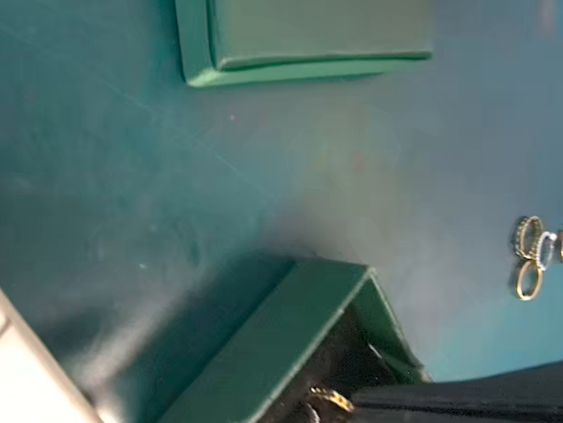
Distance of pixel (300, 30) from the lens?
It's about 130 millimeters away.
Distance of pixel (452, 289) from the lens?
It's about 211 millimeters away.
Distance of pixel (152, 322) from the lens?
It's about 132 millimeters away.
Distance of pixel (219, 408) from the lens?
It's about 127 millimeters away.
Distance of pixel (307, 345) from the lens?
It's about 131 millimeters away.
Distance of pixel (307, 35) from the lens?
It's about 132 millimeters away.
